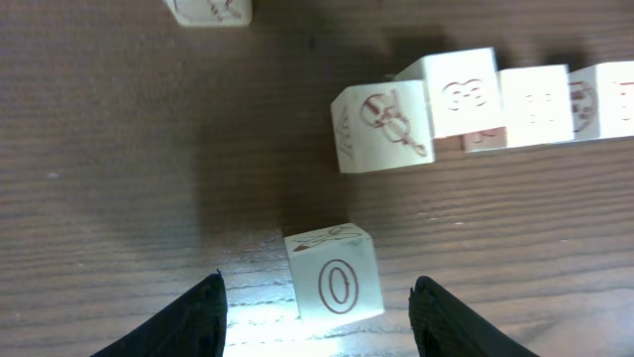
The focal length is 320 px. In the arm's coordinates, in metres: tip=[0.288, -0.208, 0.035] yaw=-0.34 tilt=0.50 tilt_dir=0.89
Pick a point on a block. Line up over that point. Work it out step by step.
Block: at (331, 252)
Spot straight below the gripper: (308, 277)
Gap right in the picture ≈ 0.008 m
Gap up in the picture ≈ 0.008 m
Picture right, in the arm's axes = (cos(yaw), sin(yaw)) = (cos(-0.34), sin(-0.34)) = (0.943, -0.333)
Picture up, in the arm's axes = (-sin(yaw), cos(yaw)) = (0.333, 0.943)
Move = gap right × picture right + gap up × picture up = 0.008 × (0.943, -0.333) + 0.008 × (0.333, 0.943) = (0.010, 0.005) m
Target = tip + move = (0.288, -0.208) + (0.010, 0.005) = (0.298, -0.203) m
Distance to move = √(0.010² + 0.005²) = 0.011 m
Lined up before moving (within 0.02 m)? 0.011 < 0.02, so yes
